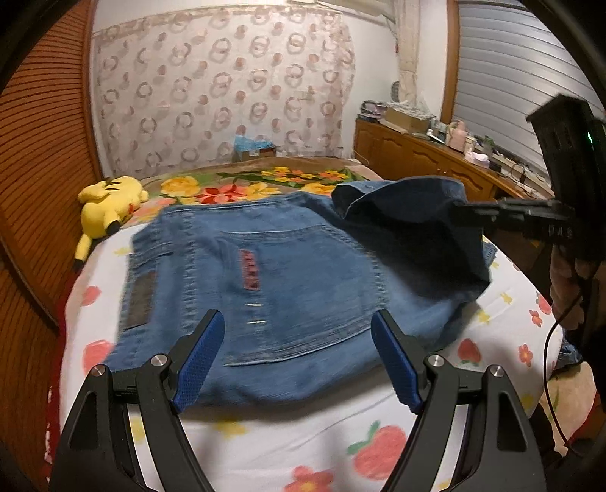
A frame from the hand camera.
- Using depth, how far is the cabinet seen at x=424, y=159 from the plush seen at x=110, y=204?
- Close to 176.4cm.
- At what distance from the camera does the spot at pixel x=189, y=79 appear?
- About 126.8cm from the camera.
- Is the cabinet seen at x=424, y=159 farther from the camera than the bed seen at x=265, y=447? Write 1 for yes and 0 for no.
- 1
